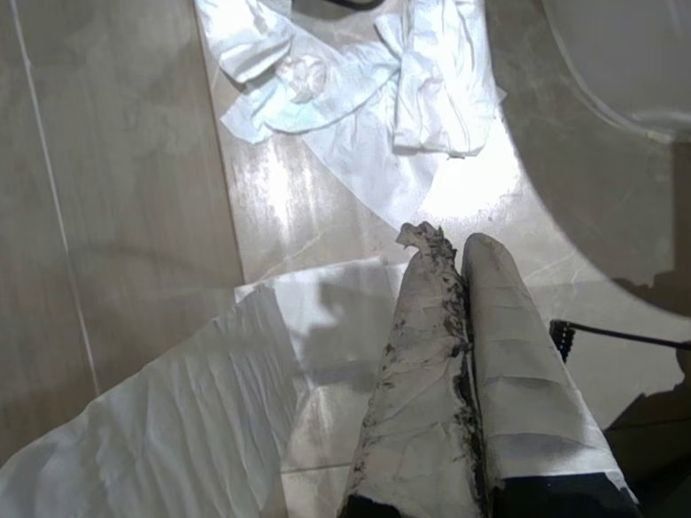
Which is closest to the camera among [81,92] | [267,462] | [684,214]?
[267,462]

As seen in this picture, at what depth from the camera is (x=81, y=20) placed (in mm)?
400

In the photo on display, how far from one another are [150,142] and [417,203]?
0.262m

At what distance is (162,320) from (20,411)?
156mm

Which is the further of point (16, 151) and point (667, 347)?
point (667, 347)

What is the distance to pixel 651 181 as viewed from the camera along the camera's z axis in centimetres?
56.6

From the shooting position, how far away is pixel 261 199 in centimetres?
61.4

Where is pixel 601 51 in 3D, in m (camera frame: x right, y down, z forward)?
(0.231, -0.186, 0.499)

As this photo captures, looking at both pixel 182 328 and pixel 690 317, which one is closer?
pixel 182 328

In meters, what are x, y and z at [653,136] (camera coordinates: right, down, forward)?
(0.317, -0.126, 0.562)

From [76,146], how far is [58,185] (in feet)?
0.117

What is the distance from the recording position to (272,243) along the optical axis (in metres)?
0.614

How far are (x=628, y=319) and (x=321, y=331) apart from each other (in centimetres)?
32.5

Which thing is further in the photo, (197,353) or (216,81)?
(216,81)

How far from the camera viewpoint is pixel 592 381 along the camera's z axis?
23.11 inches

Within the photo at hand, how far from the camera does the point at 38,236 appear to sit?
0.323 m

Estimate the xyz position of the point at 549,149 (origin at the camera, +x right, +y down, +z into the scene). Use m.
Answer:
(0.212, -0.113, 0.577)

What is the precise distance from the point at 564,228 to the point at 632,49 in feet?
0.609

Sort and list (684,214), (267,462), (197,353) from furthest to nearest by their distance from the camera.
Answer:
(684,214) > (267,462) > (197,353)

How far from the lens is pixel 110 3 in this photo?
44.4 cm

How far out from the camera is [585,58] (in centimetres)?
53.4

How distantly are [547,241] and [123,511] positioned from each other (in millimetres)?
496

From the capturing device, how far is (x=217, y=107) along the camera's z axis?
615 mm
